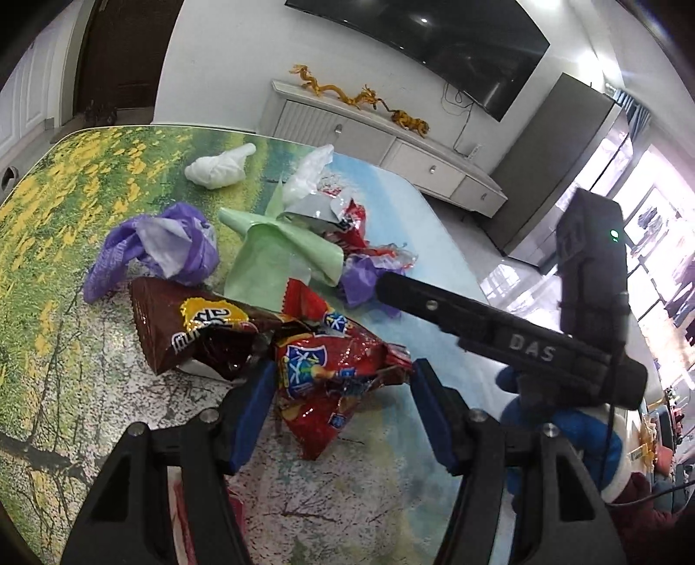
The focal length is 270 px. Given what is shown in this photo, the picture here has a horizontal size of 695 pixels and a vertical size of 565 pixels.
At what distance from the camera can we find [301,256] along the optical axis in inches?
6.20

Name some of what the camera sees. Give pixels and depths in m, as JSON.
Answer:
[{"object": "red snack wrapper", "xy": [329, 370], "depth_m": 0.107}, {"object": "white bag", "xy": [216, 167], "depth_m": 0.193}, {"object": "brown wrapper", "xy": [190, 321], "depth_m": 0.095}]

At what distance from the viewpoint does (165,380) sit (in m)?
0.110

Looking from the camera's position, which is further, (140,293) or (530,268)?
(530,268)

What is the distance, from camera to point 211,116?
104.1cm

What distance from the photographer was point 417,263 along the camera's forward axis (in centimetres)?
27.1

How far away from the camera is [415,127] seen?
4.181 feet

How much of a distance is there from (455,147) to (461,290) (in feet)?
5.981

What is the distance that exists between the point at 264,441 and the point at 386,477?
72 millimetres

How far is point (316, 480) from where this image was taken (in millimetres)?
111

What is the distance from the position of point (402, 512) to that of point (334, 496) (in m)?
0.045

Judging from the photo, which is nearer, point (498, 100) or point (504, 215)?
point (498, 100)

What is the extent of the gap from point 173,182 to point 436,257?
0.292m

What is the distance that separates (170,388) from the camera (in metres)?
0.109

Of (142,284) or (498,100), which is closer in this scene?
(142,284)

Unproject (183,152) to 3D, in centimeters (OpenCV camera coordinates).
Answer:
(-18.0, -15.8, 23.0)

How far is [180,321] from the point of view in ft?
0.307

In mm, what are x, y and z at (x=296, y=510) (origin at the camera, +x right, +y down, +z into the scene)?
(-23, 106, 97)
